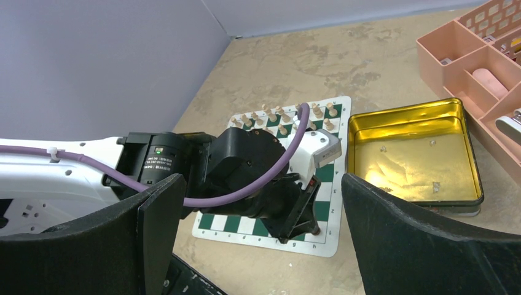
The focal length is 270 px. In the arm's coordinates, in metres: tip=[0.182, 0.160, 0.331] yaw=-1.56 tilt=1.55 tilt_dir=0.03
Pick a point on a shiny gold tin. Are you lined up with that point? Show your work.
Shiny gold tin: pixel (411, 153)
Going straight down, the gripper lands at: (379, 282)
Gap right in the image ≈ 0.098 m
Gap up in the image ≈ 0.187 m
Image right, in the arm's axes = (cos(yaw), sin(yaw)) = (cos(-1.56), sin(-1.56)) = (0.011, -1.000)
Image up, in the arm's axes = (-sin(yaw), cos(yaw)) = (1.000, 0.011)
Move = gap right × image right + gap up × image up = 0.098 × (0.011, -1.000) + 0.187 × (1.000, 0.011) = (0.188, -0.096) m
Target = tip + move = (0.182, 0.160) + (0.188, -0.096) = (0.370, 0.064) m
Length of the move = √(0.188² + (-0.096)²) = 0.211 m
Lined up (within 0.02 m)? 0.211 ≥ 0.02, so no
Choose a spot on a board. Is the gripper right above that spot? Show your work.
Board: pixel (236, 230)
Going straight down, the gripper lands at: (379, 282)
Gap right in the image ≈ -0.252 m
Gap up in the image ≈ 0.122 m
Image right, in the arm's axes = (cos(yaw), sin(yaw)) = (cos(-1.56), sin(-1.56)) = (0.011, -1.000)
Image up, in the arm's axes = (-sin(yaw), cos(yaw)) = (1.000, 0.011)
Move = gap right × image right + gap up × image up = -0.252 × (0.011, -1.000) + 0.122 × (1.000, 0.011) = (0.119, 0.253) m
Target = tip + move = (0.182, 0.160) + (0.119, 0.253) = (0.301, 0.413) m
Length of the move = √(0.119² + 0.253²) = 0.280 m
Lined up (within 0.02 m)? 0.280 ≥ 0.02, so no
